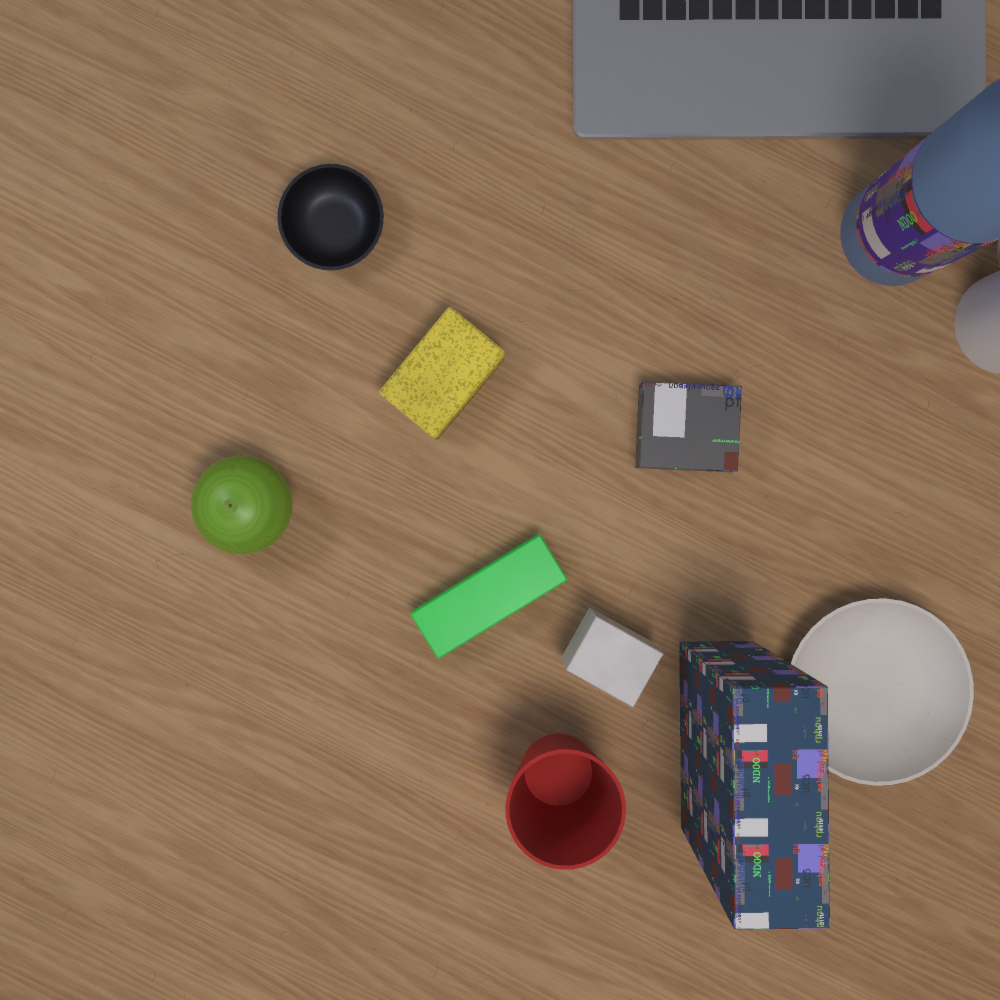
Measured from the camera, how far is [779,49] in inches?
34.22

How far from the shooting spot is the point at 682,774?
2.880ft

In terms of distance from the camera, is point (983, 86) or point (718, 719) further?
point (983, 86)

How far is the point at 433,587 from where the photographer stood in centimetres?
88.7

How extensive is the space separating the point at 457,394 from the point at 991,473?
17.72 inches

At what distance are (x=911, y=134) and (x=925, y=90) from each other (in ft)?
0.12

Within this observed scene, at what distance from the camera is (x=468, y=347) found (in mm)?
849

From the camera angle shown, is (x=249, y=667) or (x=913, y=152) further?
(x=249, y=667)

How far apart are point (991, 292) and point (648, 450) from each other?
11.42 inches

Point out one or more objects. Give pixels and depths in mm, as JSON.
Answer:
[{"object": "box", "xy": [611, 657], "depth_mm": 823}]

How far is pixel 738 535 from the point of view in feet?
2.91

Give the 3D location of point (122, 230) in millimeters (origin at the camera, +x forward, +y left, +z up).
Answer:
(884, 315, 225)

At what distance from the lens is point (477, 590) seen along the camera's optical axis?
0.86m

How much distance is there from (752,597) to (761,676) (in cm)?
17.3

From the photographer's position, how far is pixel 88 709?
88.9cm

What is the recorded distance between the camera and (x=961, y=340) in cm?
87.6

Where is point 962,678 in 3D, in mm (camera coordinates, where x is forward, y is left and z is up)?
(861, -376, -145)
